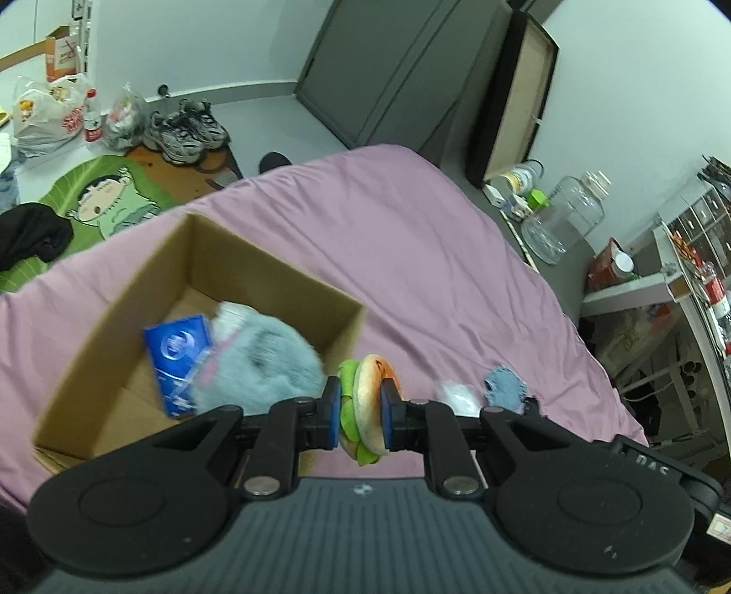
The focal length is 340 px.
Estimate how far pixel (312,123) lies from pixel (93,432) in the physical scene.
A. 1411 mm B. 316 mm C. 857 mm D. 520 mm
A.
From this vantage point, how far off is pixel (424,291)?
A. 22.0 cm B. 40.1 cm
B.
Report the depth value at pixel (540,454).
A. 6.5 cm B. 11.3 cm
A.
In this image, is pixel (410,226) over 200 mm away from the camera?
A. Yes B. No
A.
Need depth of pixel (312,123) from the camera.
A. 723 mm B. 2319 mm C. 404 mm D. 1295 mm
D.
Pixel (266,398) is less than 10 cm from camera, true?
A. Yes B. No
B.
